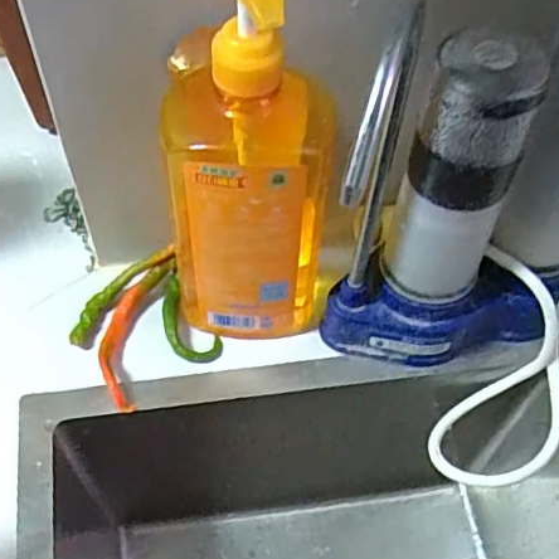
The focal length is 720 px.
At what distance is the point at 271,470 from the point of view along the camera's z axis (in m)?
0.602

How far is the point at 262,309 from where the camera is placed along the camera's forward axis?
1.608 ft

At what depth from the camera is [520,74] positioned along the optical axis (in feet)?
1.175

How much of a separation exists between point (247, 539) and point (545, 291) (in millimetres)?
339

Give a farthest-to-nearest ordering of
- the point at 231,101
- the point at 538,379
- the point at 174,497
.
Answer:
the point at 174,497
the point at 538,379
the point at 231,101

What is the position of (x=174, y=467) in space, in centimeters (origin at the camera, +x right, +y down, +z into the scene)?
(-8.6, 15.4, 57.3)

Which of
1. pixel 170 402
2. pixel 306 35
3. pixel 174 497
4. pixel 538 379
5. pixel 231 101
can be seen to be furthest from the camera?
pixel 174 497

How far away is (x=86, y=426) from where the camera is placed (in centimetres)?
48.8

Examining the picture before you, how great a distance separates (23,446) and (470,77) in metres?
0.344

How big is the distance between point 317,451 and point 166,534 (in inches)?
6.51

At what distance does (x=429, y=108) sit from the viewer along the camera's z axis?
383 mm

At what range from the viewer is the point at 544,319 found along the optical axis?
49.5 cm

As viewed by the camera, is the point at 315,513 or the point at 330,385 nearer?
the point at 330,385

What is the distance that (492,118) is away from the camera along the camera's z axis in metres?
0.363

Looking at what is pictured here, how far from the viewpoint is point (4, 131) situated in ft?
1.991

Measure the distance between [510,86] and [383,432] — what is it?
0.301 metres

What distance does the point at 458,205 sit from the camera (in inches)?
16.29

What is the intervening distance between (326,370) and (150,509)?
0.762 feet

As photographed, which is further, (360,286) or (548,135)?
(360,286)

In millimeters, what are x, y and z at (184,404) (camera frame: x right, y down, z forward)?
(-66, 87, 490)

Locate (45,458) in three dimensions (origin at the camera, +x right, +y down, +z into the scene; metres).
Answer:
(-0.154, 0.118, 0.459)

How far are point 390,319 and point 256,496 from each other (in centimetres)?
24.5
